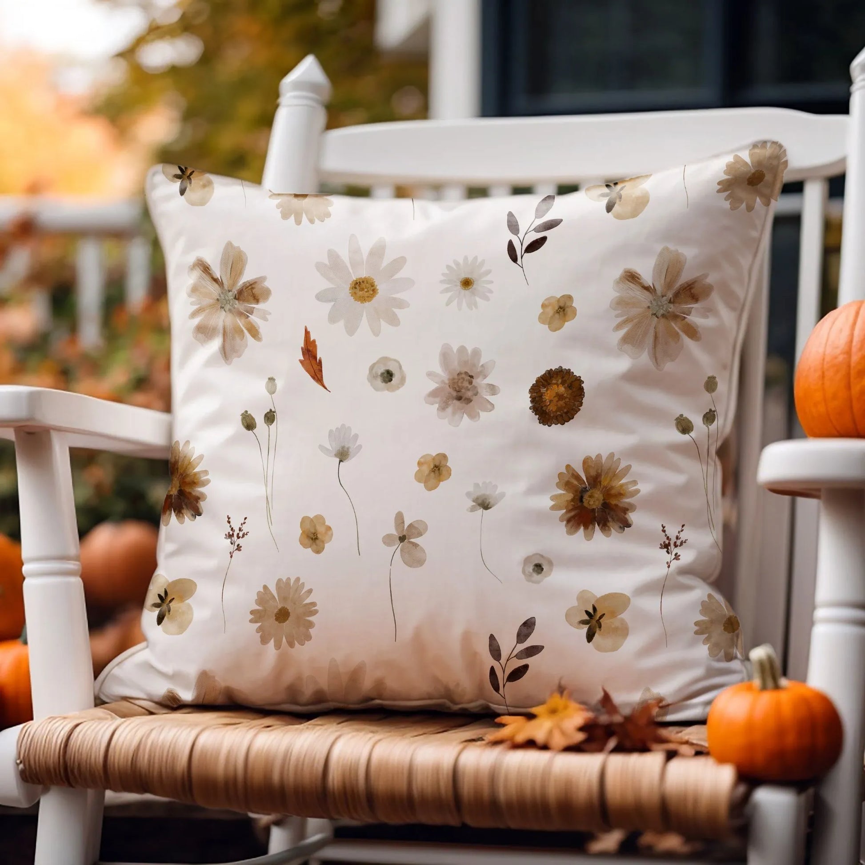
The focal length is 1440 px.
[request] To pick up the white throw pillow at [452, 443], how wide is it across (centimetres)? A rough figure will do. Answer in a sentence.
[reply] The estimated width of the white throw pillow at [452, 443] is 40 cm.
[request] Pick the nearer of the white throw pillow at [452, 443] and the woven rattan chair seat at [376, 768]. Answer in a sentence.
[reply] Of the white throw pillow at [452, 443] and the woven rattan chair seat at [376, 768], nearest the camera position is the woven rattan chair seat.
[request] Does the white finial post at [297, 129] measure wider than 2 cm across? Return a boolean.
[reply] True
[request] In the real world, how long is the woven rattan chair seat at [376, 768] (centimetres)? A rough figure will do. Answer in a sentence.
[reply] Taking its longest dimension, the woven rattan chair seat at [376, 768] measures about 46 cm.
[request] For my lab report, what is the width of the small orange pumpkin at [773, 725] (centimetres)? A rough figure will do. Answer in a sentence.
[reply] The small orange pumpkin at [773, 725] measures 9 cm across.
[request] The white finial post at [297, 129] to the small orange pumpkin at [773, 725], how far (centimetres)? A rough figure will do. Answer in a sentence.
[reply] The Euclidean distance from the white finial post at [297, 129] to the small orange pumpkin at [773, 725] measures 75 cm.
